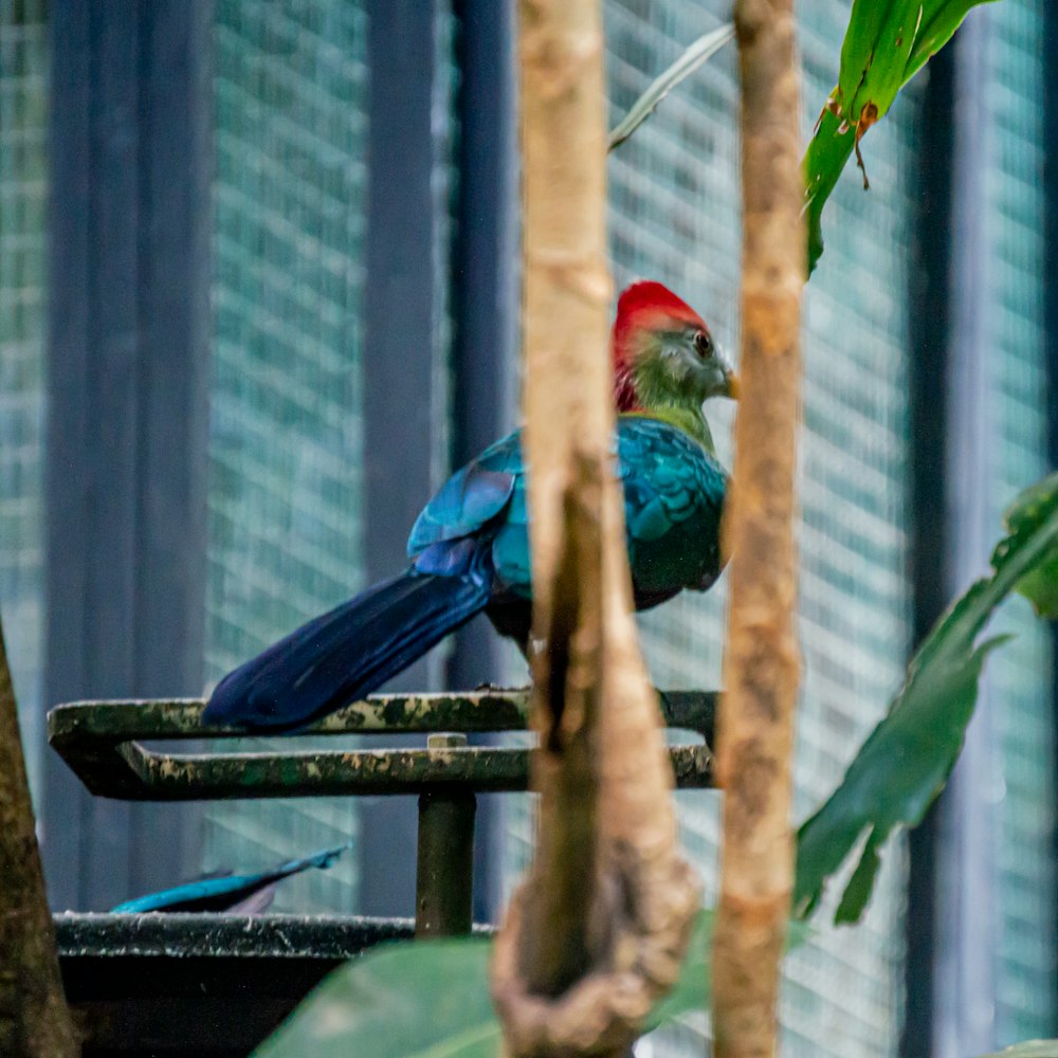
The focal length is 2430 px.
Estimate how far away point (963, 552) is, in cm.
225.7
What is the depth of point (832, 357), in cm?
226.0
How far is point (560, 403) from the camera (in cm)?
82.9
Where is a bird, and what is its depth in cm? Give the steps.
Pixel: (498, 539)
Endpoints: (223, 725), (735, 378)
Size in pixels = √((735 − 223)² + (725 − 378)²) = 619 px
True size ≈ 42.0 cm
Distance from the camera = focal length × true size / size in pixels = 2430 × 42.0 / 619 = 164.9 cm
